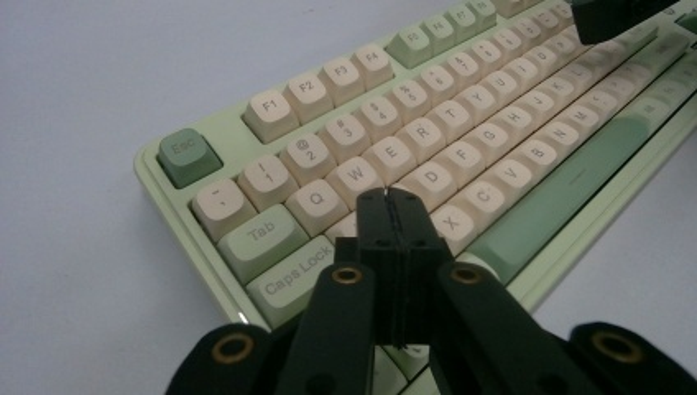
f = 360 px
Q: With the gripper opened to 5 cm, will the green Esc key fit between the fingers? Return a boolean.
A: True
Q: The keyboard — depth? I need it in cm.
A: 16.2 cm.
